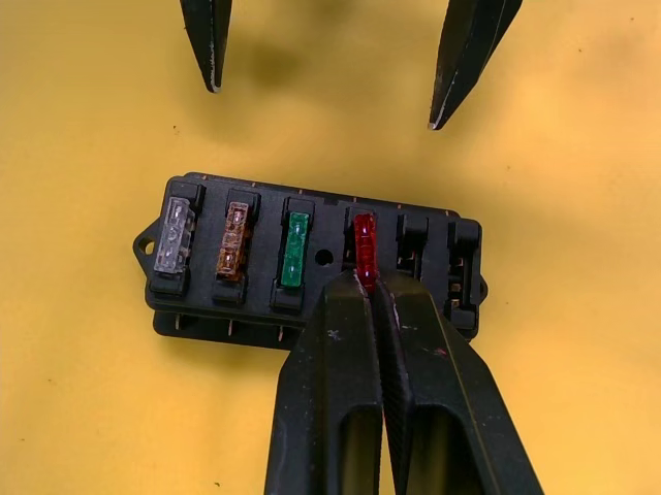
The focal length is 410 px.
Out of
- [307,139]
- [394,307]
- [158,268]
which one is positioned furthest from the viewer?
[307,139]

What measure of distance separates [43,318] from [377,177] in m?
0.118

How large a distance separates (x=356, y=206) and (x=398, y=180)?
1.53 inches

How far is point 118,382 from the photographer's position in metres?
0.121

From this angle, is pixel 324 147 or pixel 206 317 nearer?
pixel 206 317

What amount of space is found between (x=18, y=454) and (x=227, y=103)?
12.7cm

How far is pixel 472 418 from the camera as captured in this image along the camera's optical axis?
0.189 feet

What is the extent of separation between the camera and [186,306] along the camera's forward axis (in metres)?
0.103

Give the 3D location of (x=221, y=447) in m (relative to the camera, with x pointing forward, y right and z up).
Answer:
(0.121, -0.032, -0.062)

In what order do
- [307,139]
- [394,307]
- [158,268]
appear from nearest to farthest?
[394,307] < [158,268] < [307,139]

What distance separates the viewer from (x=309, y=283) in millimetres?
106

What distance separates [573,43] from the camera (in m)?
0.167

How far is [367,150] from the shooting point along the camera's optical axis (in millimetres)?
148

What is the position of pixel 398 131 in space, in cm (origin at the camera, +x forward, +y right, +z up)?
(15.1, 2.6, 4.3)

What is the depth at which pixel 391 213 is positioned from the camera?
0.371 feet

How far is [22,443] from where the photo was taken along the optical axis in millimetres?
115

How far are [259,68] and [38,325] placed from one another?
114 millimetres

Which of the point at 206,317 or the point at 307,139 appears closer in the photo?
the point at 206,317

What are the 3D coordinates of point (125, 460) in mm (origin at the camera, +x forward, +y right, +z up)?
(117, -60, -64)

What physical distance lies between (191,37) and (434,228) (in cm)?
9.0

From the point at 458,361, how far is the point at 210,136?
0.376ft

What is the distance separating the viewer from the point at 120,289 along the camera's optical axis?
0.127 meters

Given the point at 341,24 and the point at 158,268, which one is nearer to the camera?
the point at 158,268
